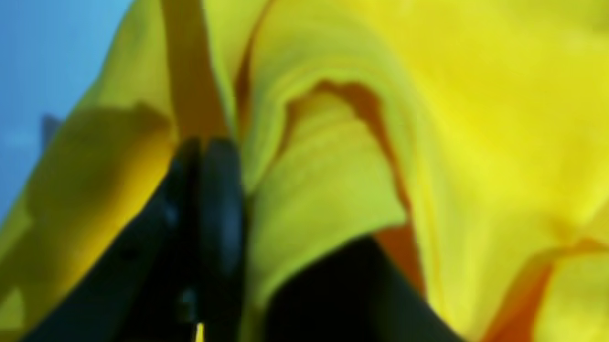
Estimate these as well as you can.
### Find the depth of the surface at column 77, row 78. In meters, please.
approx. 0.170 meters

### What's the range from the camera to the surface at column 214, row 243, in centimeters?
approx. 8.6 centimeters

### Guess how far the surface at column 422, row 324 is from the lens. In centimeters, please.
approx. 7.2 centimeters

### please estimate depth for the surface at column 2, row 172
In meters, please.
approx. 0.171 meters

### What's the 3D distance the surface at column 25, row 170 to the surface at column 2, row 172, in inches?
approx. 0.3 inches

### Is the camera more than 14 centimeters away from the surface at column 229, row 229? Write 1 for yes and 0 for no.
0

